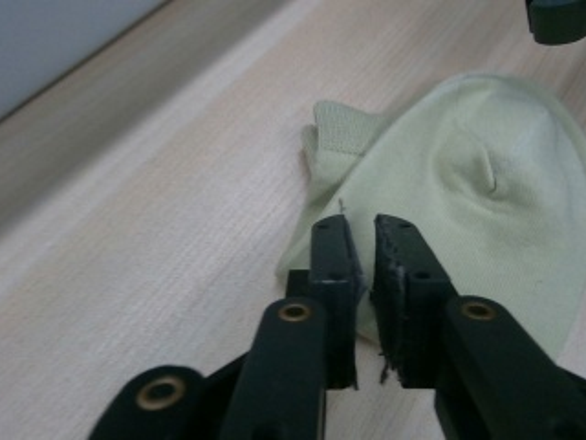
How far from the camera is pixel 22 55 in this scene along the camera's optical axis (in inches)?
4.93

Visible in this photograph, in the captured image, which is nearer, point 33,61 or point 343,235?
point 343,235

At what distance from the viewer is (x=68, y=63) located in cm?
14.1

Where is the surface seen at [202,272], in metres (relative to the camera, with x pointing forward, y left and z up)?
(0.127, 0.028, -0.016)

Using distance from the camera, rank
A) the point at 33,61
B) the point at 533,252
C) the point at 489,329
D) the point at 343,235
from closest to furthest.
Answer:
the point at 489,329
the point at 343,235
the point at 533,252
the point at 33,61

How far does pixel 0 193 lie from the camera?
134 mm

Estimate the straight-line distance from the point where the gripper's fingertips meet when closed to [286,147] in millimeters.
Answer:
50

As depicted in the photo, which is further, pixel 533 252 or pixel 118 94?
pixel 118 94

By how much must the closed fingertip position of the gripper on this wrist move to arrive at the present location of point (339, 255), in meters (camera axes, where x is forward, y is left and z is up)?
(-0.034, 0.011, 0.000)

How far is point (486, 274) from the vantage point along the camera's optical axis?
107mm

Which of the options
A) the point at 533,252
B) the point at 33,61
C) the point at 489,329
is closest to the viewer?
the point at 489,329

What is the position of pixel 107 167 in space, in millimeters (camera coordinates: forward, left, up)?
(138, 61, 17)

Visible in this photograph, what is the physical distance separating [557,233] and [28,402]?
15.6cm

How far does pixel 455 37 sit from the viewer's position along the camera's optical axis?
0.529 ft

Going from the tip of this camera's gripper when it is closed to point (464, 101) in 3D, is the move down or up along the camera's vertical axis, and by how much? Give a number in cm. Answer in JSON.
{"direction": "up", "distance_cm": 4.7}

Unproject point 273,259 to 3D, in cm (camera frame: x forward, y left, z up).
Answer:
(12.8, 0.6, -1.3)

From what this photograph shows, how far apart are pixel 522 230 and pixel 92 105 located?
0.484 ft

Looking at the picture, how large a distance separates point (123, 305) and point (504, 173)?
119 millimetres

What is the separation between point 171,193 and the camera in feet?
0.444

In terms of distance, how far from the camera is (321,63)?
6.10 inches

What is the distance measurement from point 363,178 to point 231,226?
0.154 feet

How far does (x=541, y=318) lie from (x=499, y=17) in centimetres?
13.4

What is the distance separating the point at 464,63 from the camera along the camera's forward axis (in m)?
0.157

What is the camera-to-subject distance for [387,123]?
0.126 m

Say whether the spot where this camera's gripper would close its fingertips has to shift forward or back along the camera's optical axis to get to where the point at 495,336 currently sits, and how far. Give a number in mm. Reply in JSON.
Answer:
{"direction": "back", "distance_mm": 57}

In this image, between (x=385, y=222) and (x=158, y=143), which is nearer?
(x=385, y=222)

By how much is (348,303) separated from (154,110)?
0.109 m
